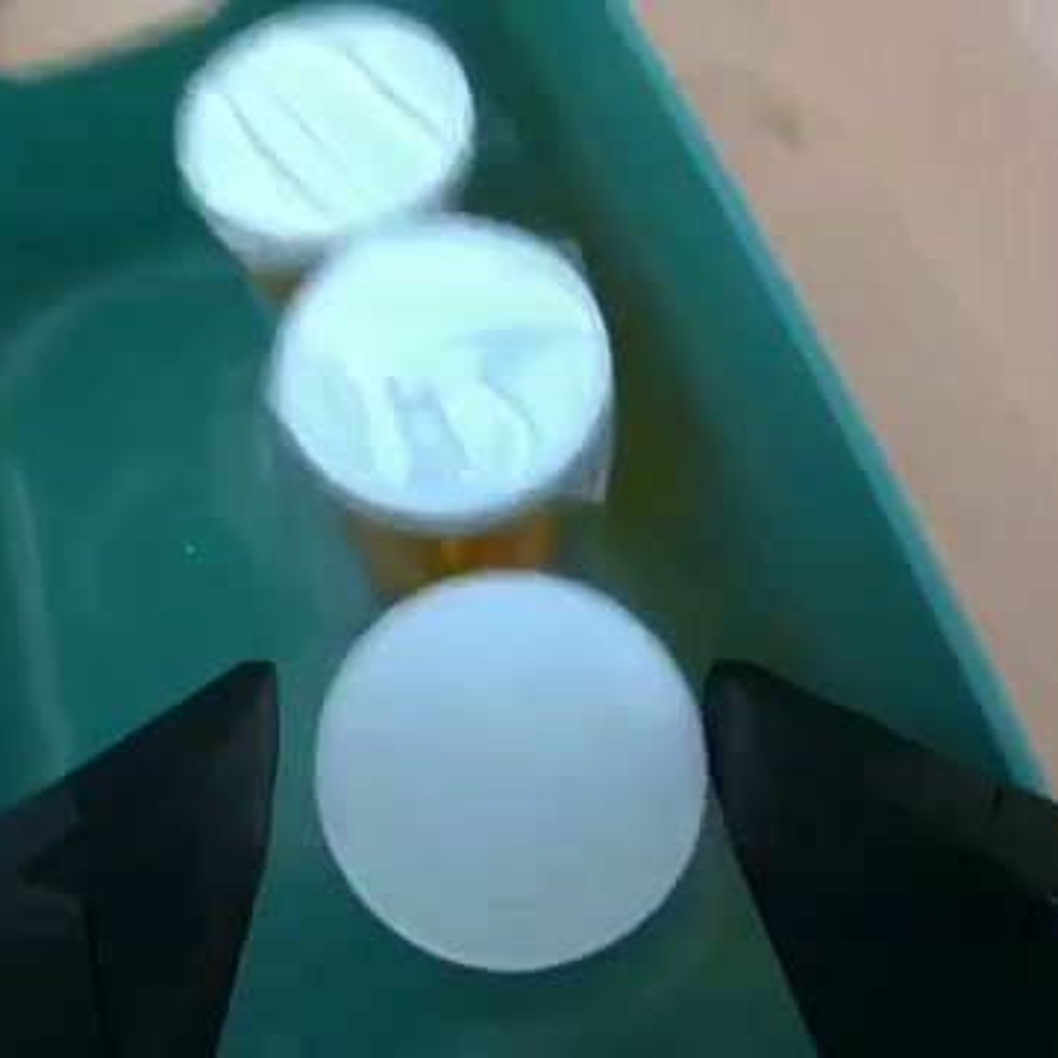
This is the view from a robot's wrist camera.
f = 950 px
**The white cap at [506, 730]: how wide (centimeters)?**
Close to 4.4 cm.

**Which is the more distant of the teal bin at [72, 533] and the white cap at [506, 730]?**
The teal bin, I'd say.

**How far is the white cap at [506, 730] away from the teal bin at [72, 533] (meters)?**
The distance is about 0.124 m.

